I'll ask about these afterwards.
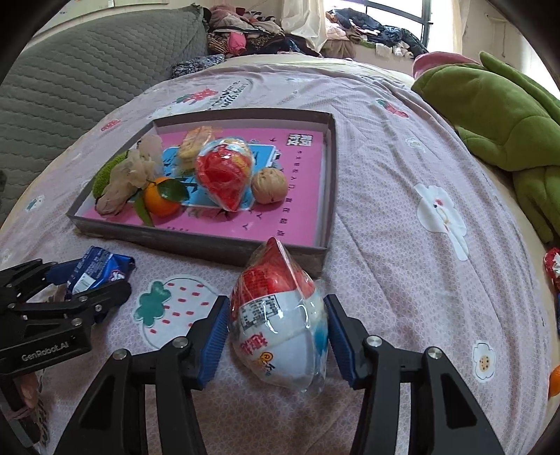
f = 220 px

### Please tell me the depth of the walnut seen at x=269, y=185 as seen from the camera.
roughly 165 mm

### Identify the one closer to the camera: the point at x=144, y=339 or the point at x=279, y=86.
the point at x=144, y=339

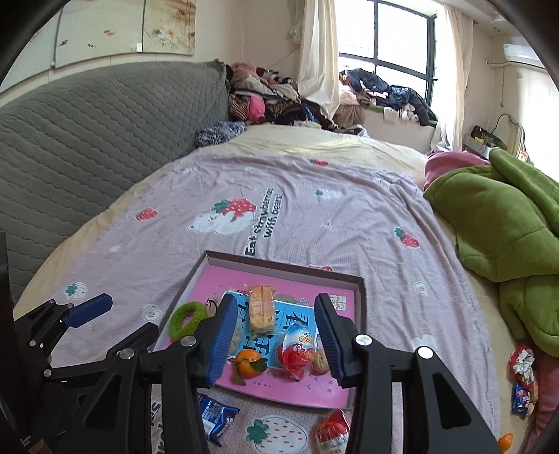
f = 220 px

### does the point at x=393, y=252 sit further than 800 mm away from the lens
no

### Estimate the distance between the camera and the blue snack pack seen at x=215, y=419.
roughly 185 mm

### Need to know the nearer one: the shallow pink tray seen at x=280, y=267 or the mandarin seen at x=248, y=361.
the mandarin

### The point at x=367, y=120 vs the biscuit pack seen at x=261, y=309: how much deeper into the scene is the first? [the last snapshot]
roughly 1761 mm

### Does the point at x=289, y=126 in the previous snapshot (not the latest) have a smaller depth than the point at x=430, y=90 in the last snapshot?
yes

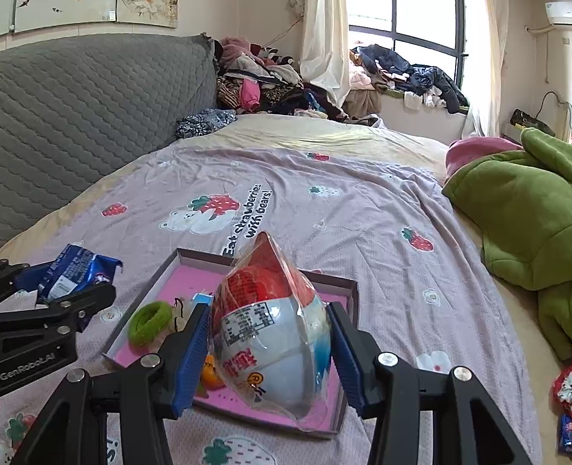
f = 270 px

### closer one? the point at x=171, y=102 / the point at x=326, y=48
the point at x=171, y=102

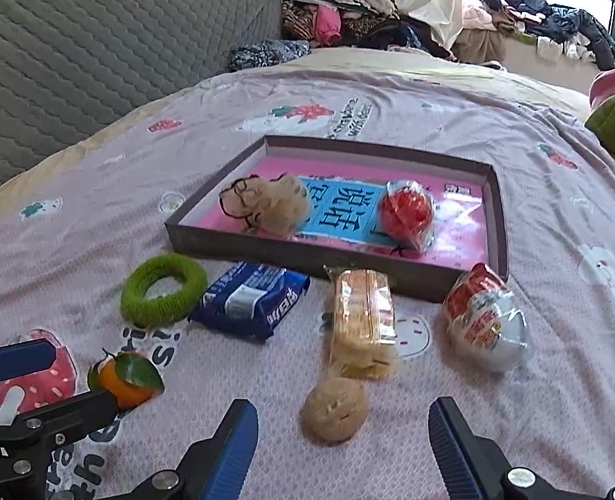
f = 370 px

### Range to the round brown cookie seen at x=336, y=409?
roughly 170 mm

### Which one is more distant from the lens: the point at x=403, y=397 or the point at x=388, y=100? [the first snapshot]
the point at x=388, y=100

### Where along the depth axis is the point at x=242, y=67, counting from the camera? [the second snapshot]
roughly 1380 mm

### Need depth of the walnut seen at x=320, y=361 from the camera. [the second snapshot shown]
roughly 246 mm

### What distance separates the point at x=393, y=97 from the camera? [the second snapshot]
roughly 1849 mm

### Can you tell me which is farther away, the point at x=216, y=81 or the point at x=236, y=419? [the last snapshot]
the point at x=216, y=81

